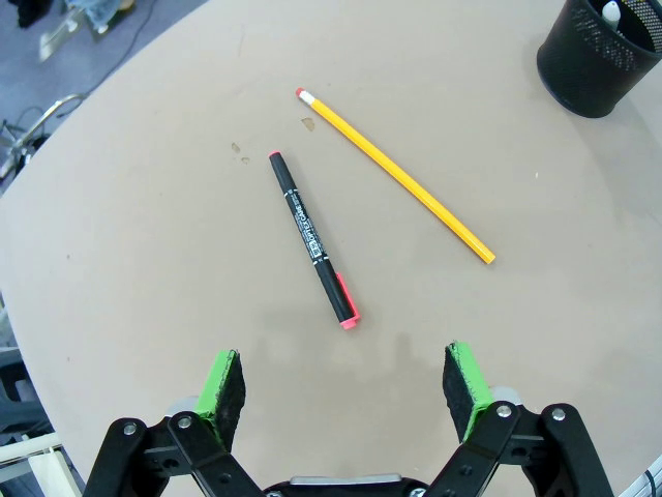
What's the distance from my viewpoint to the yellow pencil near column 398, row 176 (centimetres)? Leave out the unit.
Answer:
24.8
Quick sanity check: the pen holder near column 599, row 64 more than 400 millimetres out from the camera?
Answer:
No.
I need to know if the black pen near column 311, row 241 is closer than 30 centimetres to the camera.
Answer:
Yes.
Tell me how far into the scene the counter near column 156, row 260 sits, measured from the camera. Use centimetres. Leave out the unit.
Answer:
27.5
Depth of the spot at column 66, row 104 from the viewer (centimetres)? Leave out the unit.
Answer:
140.6
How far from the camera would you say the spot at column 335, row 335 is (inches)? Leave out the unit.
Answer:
9.7
